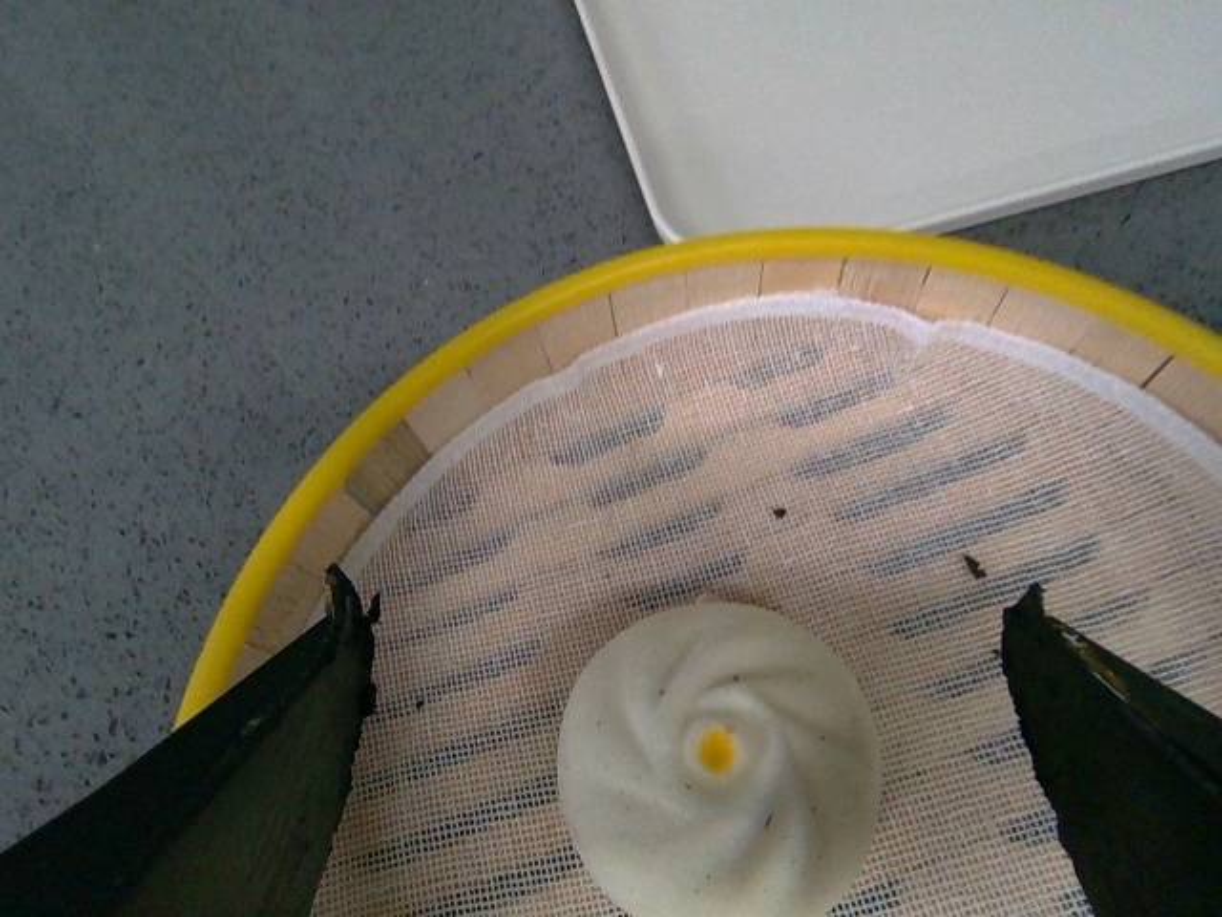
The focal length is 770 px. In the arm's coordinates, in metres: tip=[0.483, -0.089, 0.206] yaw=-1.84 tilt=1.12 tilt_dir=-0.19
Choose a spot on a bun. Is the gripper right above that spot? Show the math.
Bun: at (720, 770)
Going straight down, the gripper lands at: (699, 680)
Offset right in the image ≈ 0.003 m
Offset up in the image ≈ -0.014 m
Image right, in the arm's axes = (cos(yaw), sin(yaw)) = (cos(-1.84), sin(-1.84)) = (-0.266, -0.964)
Image up, in the arm's axes = (-sin(yaw), cos(yaw)) = (0.964, -0.266)
Move = offset right × image right + offset up × image up = 0.003 × (-0.266, -0.964) + (-0.014) × (0.964, -0.266) = (-0.014, 0.001) m
Goal = tip + move = (0.483, -0.089) + (-0.014, 0.001) = (0.469, -0.088) m
Length of the move = √((-0.014)² + 0.001²) = 0.014 m
Lined up (within 0.02 m)? 0.014 < 0.02, so yes
